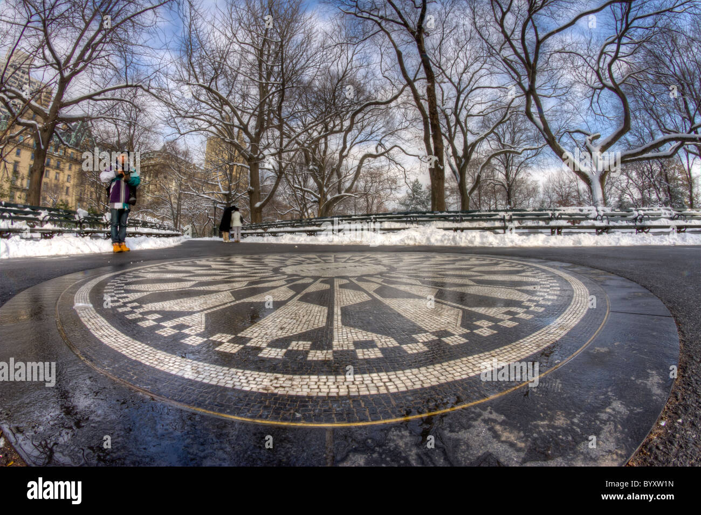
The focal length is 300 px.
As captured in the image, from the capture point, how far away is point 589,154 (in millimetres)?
20641

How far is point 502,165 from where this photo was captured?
37.0 metres

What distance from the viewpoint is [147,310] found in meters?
2.97

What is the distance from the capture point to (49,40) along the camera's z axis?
10.1 meters

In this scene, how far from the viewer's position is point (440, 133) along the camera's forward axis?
57.0 feet

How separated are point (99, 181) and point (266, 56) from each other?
24.2 meters

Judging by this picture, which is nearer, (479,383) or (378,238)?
(479,383)

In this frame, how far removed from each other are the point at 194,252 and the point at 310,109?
44.9 ft

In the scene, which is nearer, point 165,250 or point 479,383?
point 479,383

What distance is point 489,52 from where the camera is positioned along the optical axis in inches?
781

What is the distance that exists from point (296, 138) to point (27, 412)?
2120 centimetres

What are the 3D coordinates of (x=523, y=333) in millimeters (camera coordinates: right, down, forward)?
(1355, 592, 2352)

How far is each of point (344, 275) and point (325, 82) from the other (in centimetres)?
2181

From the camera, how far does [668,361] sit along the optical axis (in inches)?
72.7

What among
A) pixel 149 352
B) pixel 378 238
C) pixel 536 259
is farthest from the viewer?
pixel 378 238

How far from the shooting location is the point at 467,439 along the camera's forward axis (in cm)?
118

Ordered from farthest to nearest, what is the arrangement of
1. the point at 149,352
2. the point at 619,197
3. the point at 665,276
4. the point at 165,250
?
the point at 619,197 > the point at 165,250 > the point at 665,276 > the point at 149,352

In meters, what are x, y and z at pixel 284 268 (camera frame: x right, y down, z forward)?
(-1.34, 0.23, 6.13)

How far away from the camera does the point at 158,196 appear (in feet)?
136

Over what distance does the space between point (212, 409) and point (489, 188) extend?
198ft

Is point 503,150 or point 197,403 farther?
point 503,150

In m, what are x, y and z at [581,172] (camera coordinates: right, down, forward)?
(14.87, -5.51, 19.41)

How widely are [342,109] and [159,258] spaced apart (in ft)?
51.3
